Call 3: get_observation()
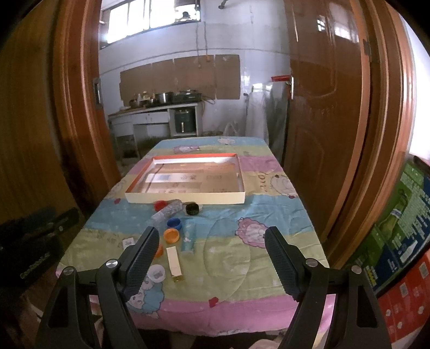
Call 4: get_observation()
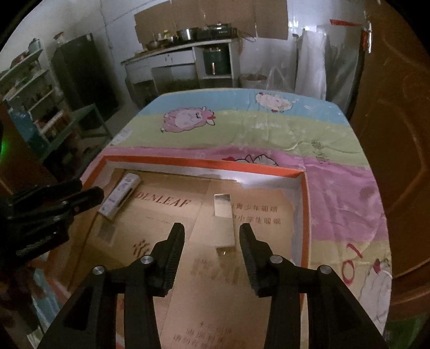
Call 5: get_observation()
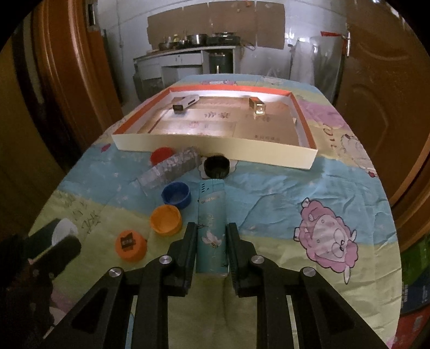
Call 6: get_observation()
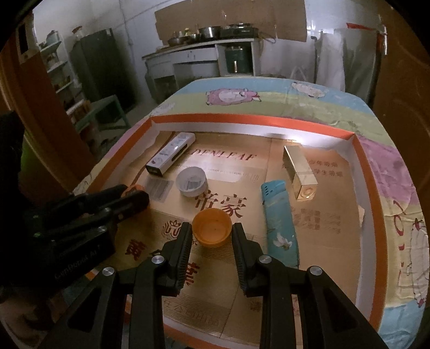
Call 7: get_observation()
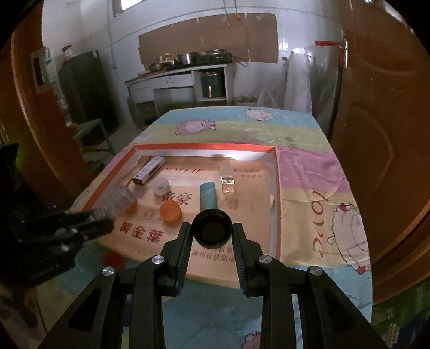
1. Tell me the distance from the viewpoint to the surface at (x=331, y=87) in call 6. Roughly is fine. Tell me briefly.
892 mm.
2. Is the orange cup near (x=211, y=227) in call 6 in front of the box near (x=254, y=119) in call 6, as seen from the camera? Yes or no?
Yes.
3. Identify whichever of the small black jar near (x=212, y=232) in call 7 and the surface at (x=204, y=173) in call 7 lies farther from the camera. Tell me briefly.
The surface at (x=204, y=173) in call 7, I'd say.
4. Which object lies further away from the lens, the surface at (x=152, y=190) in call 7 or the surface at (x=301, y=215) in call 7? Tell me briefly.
I'd go with the surface at (x=152, y=190) in call 7.
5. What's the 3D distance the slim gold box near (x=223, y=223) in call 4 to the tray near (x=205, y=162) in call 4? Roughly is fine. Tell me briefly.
approx 77 mm
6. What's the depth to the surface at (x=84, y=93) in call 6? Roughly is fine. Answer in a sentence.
The camera is 1526 mm from the surface at (x=84, y=93) in call 6.
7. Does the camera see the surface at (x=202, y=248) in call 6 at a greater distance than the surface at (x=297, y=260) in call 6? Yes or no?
Yes.
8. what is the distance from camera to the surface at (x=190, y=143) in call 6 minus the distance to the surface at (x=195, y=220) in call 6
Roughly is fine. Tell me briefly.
98 mm farther.
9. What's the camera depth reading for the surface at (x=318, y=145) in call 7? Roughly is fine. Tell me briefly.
About 343 mm.
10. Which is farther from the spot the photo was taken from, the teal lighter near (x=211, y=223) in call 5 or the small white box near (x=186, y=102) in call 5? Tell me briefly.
I'd go with the small white box.
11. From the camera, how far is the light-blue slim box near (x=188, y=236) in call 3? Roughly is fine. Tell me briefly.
298 mm from the camera.
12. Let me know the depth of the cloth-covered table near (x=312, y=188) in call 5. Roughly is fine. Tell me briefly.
Maybe 172 mm.
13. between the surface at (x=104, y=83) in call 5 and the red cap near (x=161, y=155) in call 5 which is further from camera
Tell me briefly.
Probably the surface at (x=104, y=83) in call 5.
